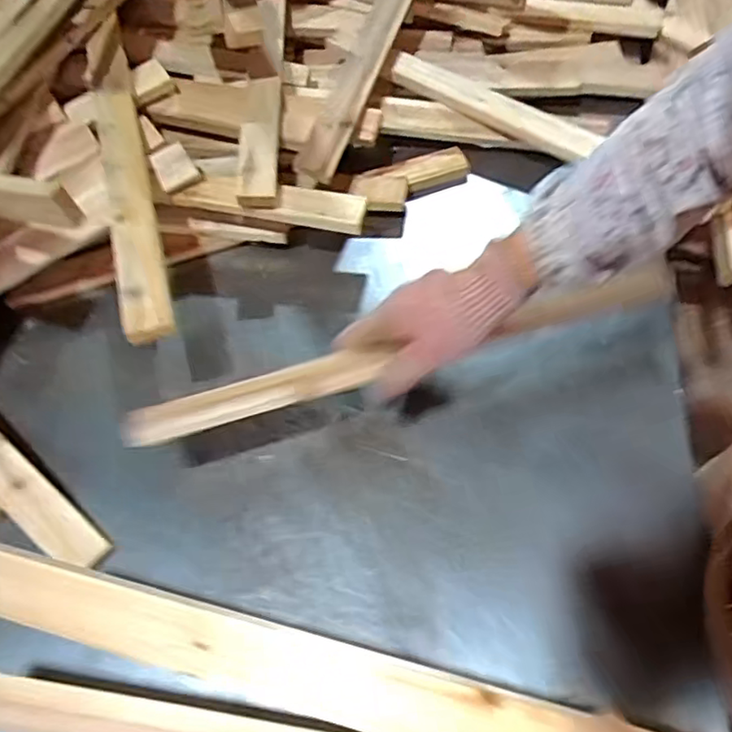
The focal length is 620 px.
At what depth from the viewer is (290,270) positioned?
2.240 feet

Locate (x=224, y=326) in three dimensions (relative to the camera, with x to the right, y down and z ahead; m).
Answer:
(-0.147, -0.041, 0.648)

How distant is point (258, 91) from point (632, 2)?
487 millimetres

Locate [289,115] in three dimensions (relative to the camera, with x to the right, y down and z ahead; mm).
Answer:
(-83, -272, 674)

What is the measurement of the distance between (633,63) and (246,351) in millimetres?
577

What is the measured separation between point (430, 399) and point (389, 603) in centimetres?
18.8

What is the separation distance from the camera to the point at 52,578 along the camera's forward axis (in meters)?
0.394

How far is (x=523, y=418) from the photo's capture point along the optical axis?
0.571 metres

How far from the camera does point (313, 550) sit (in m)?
0.525

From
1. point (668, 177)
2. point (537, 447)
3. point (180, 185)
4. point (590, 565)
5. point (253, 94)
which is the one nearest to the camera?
point (668, 177)

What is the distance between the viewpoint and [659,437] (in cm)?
51.9

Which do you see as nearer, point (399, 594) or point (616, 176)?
point (616, 176)

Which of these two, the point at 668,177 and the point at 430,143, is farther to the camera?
the point at 430,143

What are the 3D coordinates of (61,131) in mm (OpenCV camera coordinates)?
(-338, -261, 690)

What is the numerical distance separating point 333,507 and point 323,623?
9.4 cm

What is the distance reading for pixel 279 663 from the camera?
0.369 metres

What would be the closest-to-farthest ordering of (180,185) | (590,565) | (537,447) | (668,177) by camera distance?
(668,177) < (590,565) < (537,447) < (180,185)

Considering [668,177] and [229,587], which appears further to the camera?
[229,587]

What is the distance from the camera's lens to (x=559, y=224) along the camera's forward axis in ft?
1.411

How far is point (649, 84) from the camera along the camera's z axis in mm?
722

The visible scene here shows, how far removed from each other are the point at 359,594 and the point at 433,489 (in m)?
0.109

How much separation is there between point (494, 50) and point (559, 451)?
0.530 m

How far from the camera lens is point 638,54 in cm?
75.9
